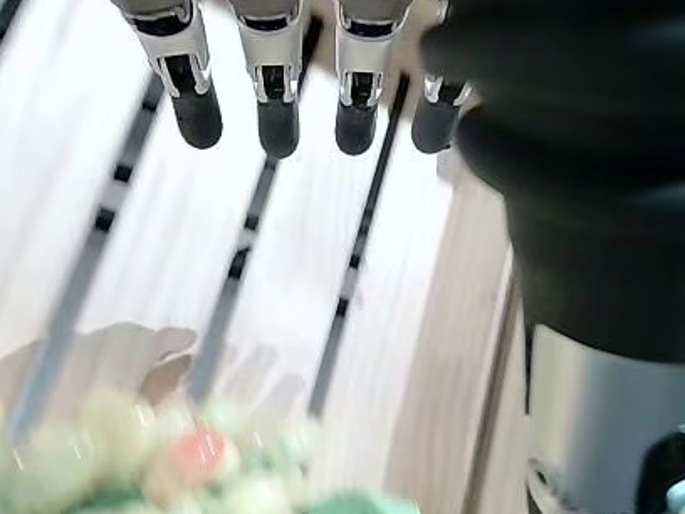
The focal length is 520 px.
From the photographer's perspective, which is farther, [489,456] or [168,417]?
[489,456]

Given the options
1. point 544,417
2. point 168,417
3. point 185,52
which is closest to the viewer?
point 544,417

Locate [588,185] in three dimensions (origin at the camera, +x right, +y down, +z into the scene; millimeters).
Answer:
(24, -7, 54)

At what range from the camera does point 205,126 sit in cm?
15.9

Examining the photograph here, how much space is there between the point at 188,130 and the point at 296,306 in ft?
0.531

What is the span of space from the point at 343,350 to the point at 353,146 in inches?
6.66

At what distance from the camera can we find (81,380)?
240 mm

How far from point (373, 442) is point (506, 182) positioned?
295 mm

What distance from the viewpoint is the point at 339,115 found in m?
0.172

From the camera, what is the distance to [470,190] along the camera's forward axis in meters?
0.382

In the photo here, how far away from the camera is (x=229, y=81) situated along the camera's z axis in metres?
0.296

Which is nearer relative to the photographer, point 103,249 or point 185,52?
point 185,52

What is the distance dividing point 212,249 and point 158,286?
35mm

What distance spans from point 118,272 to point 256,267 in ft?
0.241

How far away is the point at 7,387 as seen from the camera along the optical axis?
0.225 meters

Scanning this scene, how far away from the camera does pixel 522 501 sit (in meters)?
0.257

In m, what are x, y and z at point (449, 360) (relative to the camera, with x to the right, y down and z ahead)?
(0.067, 0.065, 0.333)

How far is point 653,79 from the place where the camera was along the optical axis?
4.7 cm

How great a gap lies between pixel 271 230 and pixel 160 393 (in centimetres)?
10.7

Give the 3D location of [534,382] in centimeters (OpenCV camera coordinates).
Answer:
(2.7, 1.8, 7.6)

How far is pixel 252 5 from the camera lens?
12.4 centimetres

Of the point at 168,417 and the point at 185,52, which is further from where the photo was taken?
the point at 168,417

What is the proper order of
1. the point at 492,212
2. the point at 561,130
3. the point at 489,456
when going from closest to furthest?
the point at 561,130 < the point at 489,456 < the point at 492,212
